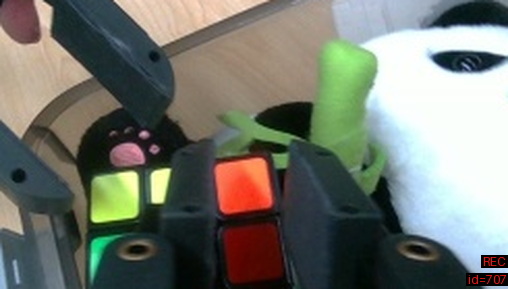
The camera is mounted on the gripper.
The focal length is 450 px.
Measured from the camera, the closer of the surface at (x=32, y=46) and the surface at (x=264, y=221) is the surface at (x=264, y=221).
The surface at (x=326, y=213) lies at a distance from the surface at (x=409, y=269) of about 1.7 cm.
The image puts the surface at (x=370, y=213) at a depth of 7.9 cm.
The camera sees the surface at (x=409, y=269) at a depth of 6.9 cm.
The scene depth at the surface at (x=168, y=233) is 7.6 cm.
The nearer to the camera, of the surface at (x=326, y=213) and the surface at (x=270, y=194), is the surface at (x=326, y=213).
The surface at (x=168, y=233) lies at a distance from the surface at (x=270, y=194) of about 6.0 cm.
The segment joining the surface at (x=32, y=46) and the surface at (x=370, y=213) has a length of 40.0 cm.
